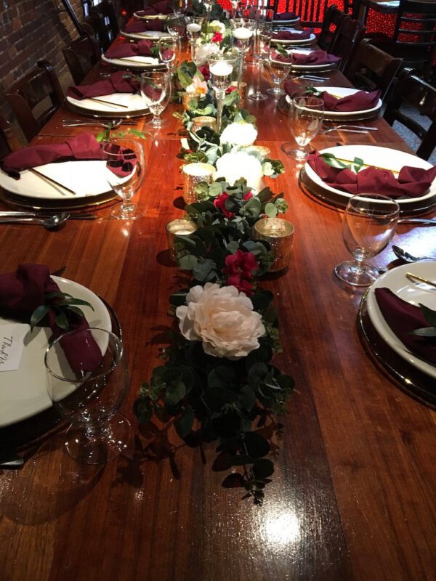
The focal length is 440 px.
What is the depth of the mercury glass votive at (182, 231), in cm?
84.1
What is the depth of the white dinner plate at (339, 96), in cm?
168.7
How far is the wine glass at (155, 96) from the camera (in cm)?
135.9
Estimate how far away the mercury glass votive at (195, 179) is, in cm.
101.0
